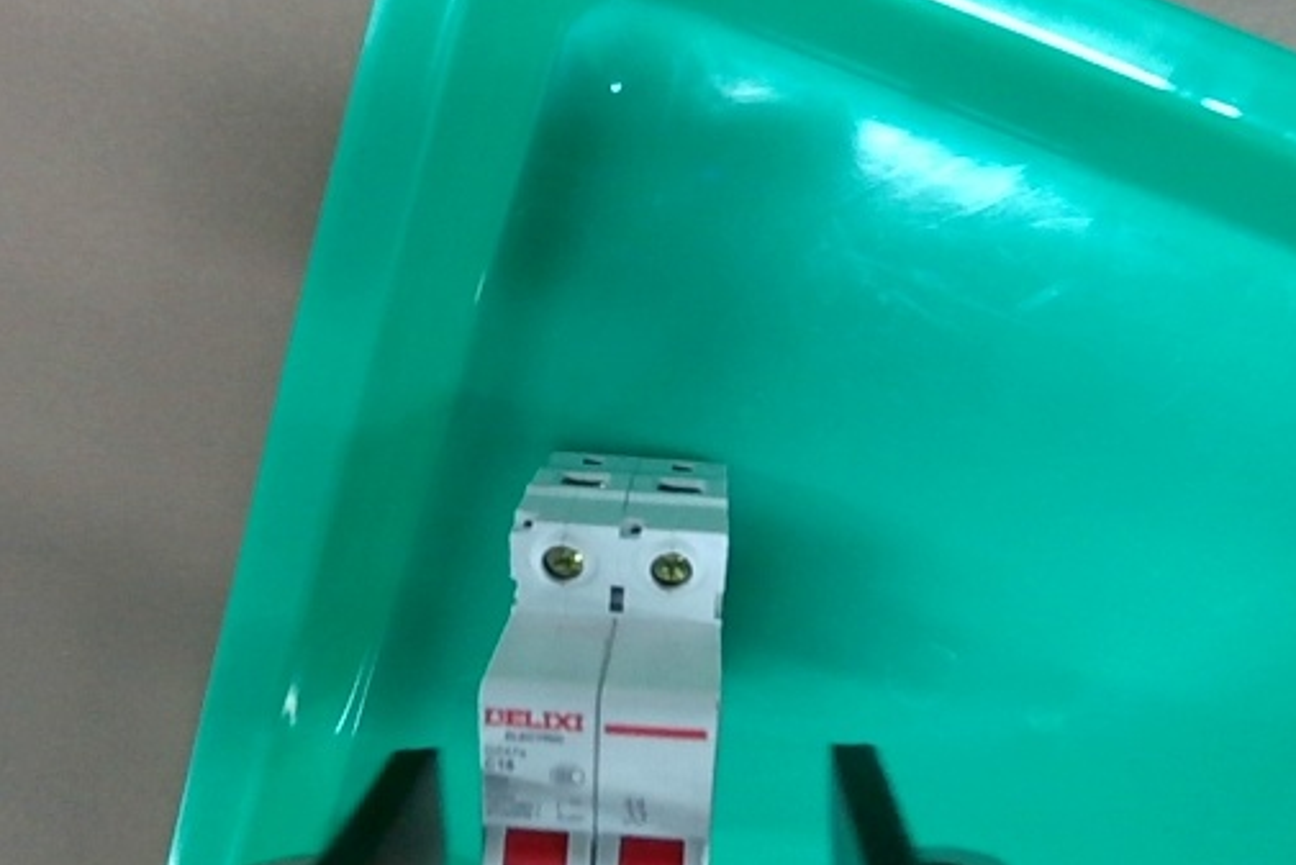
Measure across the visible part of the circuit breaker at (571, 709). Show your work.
Actual size ≈ 3.4 cm
Edges: (478, 704), (716, 719)
Size in the image = √((716 − 478)² + (719 − 704)²) = 238 px
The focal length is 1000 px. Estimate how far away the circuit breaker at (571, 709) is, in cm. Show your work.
Depth = focal length × actual size / size in the image = 1000 × 3.4 / 238 = 14.3 cm
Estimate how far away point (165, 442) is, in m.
0.202
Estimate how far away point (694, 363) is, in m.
0.192
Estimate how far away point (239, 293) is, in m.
0.193
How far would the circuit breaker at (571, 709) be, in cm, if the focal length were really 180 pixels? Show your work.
Depth = focal length × actual size / size in the image = 180 × 3.4 / 238 = 2.6 cm
